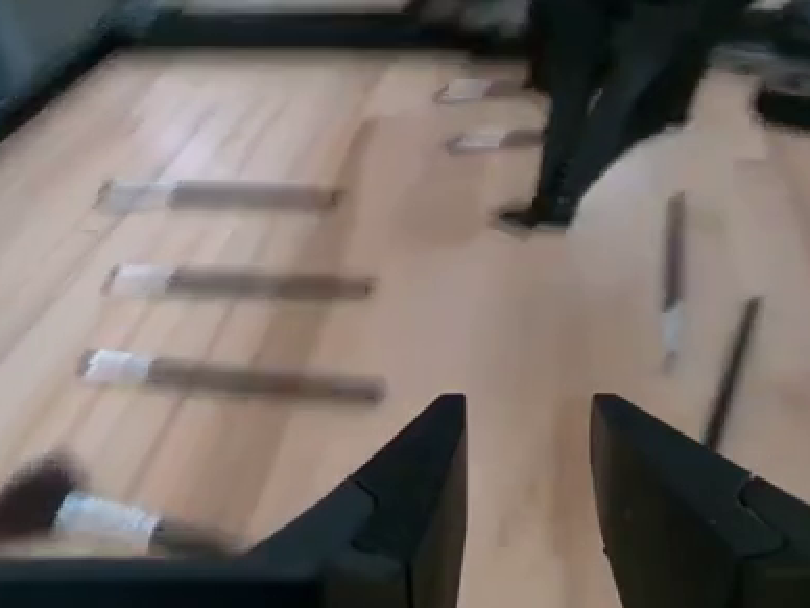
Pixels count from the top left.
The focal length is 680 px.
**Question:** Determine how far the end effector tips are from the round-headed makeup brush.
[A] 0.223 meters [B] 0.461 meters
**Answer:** A

